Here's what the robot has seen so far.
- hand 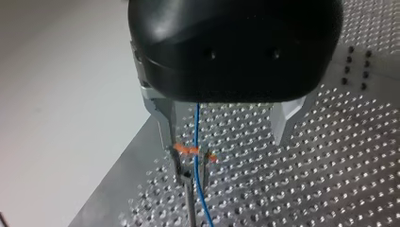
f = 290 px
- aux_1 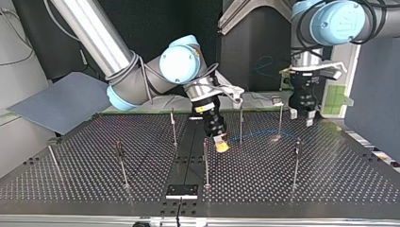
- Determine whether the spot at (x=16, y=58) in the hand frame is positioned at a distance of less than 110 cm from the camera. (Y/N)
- Y.
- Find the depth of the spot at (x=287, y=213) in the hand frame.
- 33.9 cm.
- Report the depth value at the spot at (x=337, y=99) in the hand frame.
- 45.2 cm.
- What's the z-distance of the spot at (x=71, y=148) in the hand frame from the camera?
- 40.8 cm.
